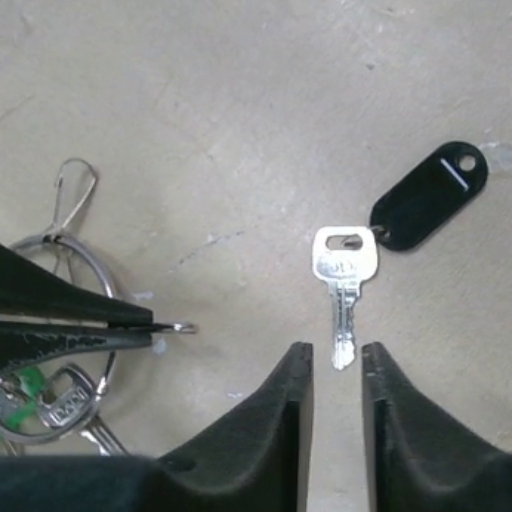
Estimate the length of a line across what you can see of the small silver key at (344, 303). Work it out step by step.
Actual size ≈ 5.3 cm
Edges: (344, 227), (344, 367)
Size in the image = 367 - 227 = 140 px
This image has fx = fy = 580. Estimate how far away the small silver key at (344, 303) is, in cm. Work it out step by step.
Distance from the camera = focal length * actual size / size in the image = 580 * 5.3 / 140 = 22.0 cm
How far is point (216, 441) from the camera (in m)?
0.084
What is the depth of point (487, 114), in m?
0.211
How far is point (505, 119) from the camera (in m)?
0.210
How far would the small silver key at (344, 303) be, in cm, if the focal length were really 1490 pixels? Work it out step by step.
Distance from the camera = focal length * actual size / size in the image = 1490 * 5.3 / 140 = 56.4 cm
